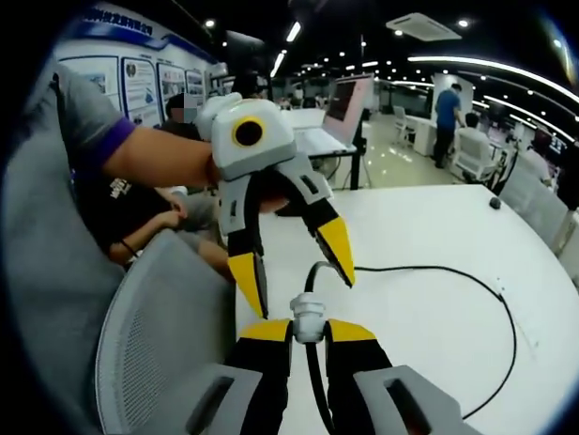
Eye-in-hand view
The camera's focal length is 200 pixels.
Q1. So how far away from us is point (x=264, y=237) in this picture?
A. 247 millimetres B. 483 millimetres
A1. B

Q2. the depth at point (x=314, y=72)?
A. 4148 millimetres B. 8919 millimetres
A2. A

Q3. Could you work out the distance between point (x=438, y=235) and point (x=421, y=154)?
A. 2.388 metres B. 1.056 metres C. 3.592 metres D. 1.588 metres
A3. C

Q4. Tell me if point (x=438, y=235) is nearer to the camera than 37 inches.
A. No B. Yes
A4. B

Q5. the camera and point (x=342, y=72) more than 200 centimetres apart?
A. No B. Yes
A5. B

